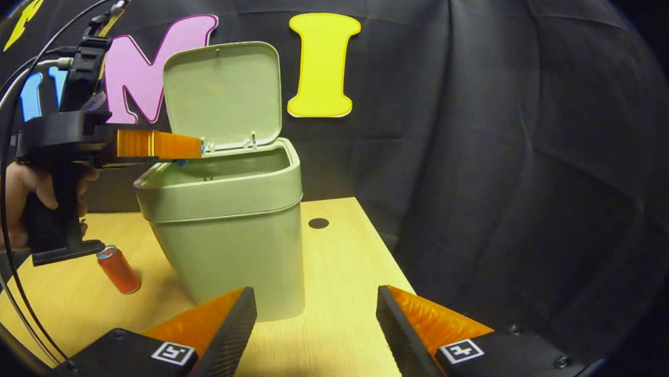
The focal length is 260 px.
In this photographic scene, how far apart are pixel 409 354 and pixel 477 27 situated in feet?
2.452

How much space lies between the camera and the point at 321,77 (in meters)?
0.548

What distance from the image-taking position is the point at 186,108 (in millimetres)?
348

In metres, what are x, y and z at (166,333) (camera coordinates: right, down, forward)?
(-0.071, 0.072, 0.072)

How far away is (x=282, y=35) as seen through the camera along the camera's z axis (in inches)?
18.34

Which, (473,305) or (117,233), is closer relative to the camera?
(117,233)

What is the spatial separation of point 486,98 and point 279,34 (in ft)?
1.747

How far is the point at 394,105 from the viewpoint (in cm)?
63.4

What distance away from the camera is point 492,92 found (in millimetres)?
494

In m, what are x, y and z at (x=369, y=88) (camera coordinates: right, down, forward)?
(0.093, -0.287, 0.592)

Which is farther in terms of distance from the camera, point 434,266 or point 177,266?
point 434,266

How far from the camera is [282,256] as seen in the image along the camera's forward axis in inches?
12.25

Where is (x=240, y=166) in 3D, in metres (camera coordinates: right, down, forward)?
(-0.173, -0.047, 0.439)

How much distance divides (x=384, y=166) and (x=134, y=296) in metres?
0.772

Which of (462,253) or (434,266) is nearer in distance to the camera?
(462,253)

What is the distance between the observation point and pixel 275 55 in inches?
13.57

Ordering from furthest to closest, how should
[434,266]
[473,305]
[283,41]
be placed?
[434,266] → [473,305] → [283,41]

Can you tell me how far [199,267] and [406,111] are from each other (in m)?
0.639

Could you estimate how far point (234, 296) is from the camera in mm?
122

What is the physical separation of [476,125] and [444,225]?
1.175ft

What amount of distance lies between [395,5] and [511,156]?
1.695ft

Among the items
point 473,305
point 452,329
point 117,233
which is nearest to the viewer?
point 452,329

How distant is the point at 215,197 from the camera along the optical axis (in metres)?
0.246
